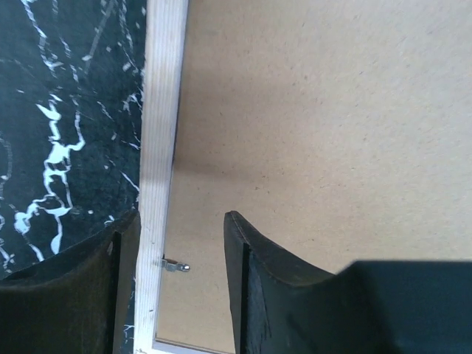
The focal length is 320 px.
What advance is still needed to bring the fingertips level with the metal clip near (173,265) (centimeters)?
In the pointing direction, the distance still to close between the jaws and the metal clip near (173,265) is 1.3 centimeters.

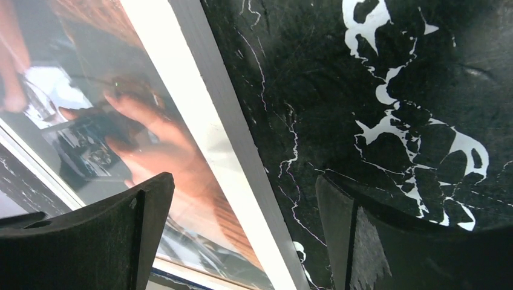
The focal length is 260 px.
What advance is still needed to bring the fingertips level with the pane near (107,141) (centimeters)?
In the pointing direction, the distance still to close between the jaws and the pane near (107,141) is 6.8 centimeters.

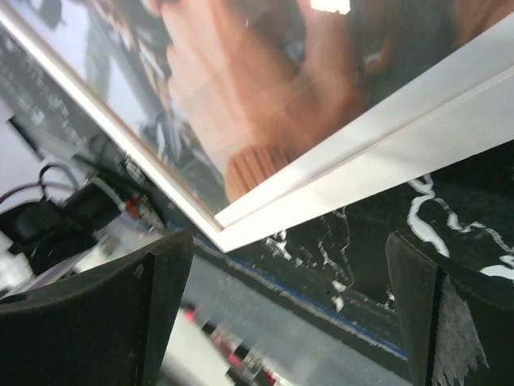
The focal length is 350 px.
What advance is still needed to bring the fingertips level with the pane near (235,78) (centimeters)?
In the pointing direction, the distance still to close between the jaws and the pane near (235,78) is 8.6 centimeters.

